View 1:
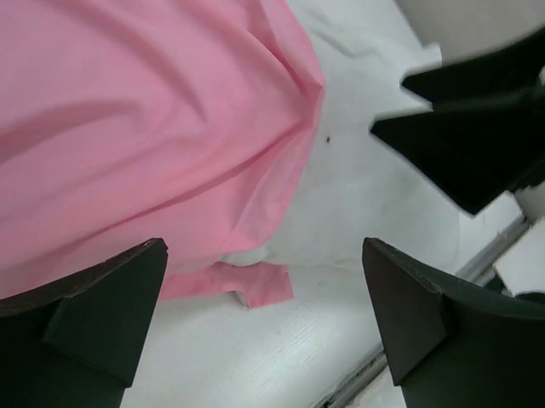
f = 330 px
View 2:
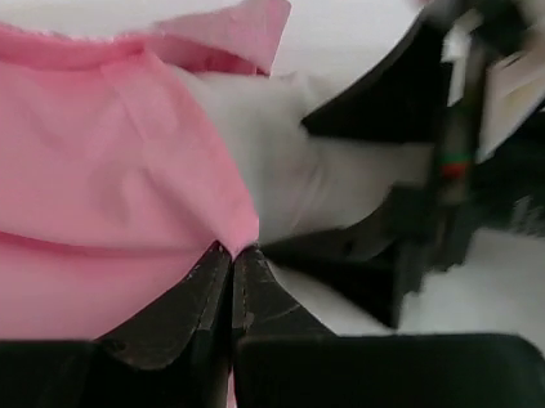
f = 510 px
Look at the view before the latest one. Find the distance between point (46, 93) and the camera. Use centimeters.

20.8

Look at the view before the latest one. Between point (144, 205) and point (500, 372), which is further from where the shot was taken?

point (144, 205)

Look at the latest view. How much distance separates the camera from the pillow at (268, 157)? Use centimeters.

29.4

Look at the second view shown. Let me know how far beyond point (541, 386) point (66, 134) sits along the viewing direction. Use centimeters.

21.5

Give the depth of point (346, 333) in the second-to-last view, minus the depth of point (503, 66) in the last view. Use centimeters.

28.0

